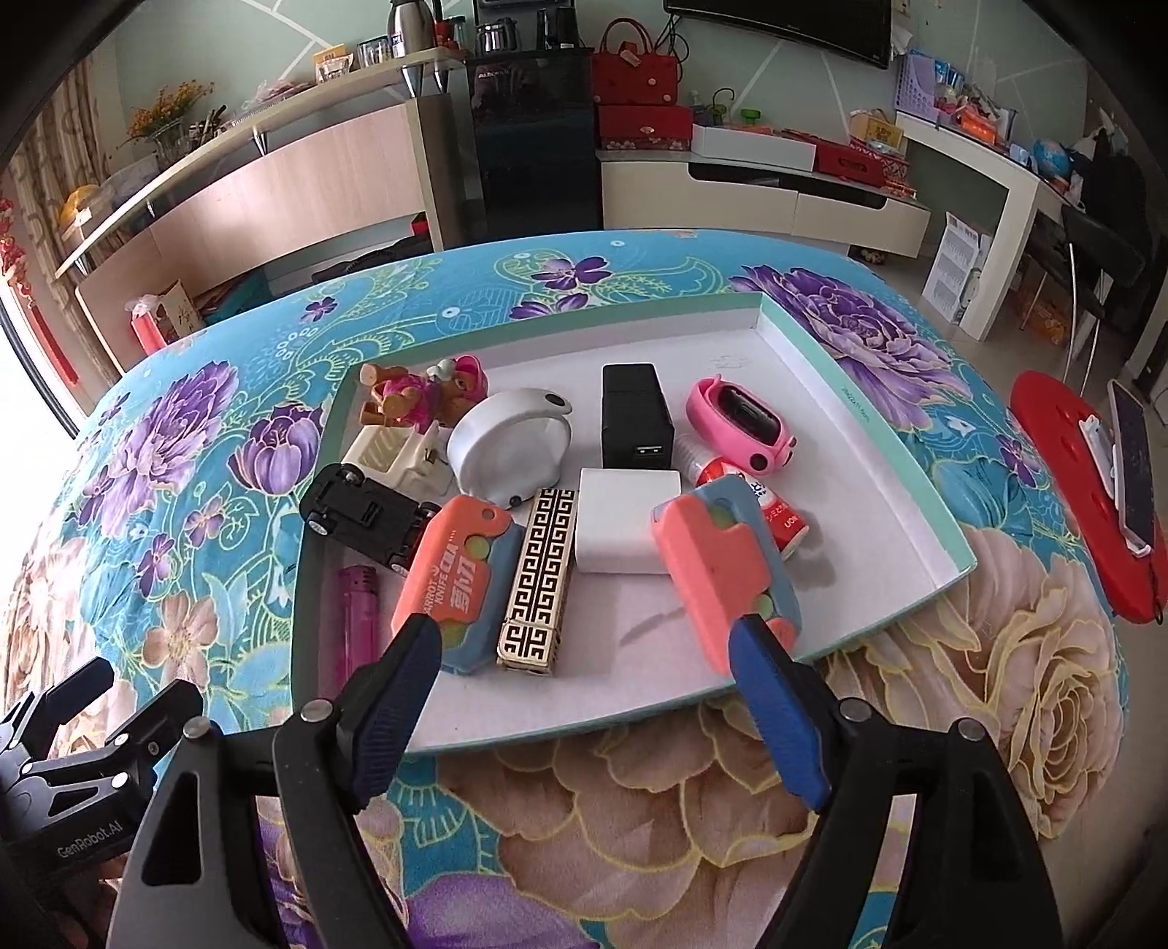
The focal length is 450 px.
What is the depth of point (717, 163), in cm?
101.5
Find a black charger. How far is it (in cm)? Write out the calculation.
Location: (634, 413)
Edges: (601, 416), (669, 416)
Size in the image = 669 - 601 = 68 px
Real size ≈ 2.9 cm
Depth = focal length · real size / size in the image = 450 · 2.9 / 68 = 19.2 cm
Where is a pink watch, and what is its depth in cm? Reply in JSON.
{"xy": [756, 443], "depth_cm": 19.0}
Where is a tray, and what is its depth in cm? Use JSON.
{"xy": [885, 545], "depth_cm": 18.5}
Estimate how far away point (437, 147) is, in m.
0.795
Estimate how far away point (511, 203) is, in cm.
105.3
